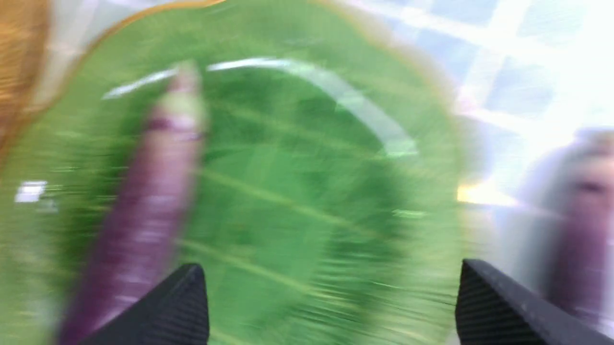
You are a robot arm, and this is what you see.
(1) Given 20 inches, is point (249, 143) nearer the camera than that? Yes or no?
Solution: Yes
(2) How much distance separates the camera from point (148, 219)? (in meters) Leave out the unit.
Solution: 0.218
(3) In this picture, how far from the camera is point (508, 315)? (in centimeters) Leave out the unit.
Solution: 8.9
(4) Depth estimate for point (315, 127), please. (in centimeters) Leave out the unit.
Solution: 24.0
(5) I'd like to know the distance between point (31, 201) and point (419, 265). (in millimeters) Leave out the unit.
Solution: 213
